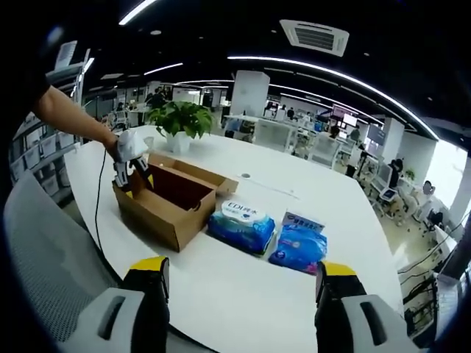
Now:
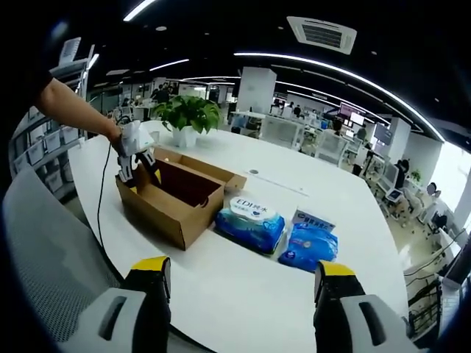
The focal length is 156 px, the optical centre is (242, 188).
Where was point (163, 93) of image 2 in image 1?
[157, 98]
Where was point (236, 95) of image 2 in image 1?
[230, 99]
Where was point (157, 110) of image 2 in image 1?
[151, 116]
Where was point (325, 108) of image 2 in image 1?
[319, 110]
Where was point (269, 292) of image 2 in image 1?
[260, 290]
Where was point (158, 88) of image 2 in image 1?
[152, 92]
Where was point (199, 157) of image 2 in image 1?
[192, 161]
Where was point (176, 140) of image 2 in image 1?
[170, 146]
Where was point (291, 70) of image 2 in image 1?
[284, 73]
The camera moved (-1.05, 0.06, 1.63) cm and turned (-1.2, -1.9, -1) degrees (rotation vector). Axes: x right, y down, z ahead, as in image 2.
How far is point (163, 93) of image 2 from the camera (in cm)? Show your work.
Same point in image 1: (157, 98)
Lens distortion: too large to triangulate
Depth ≈ 437.1 cm
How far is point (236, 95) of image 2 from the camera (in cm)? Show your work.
Same point in image 1: (230, 99)
Lens distortion: too large to triangulate
Depth ≈ 525.2 cm
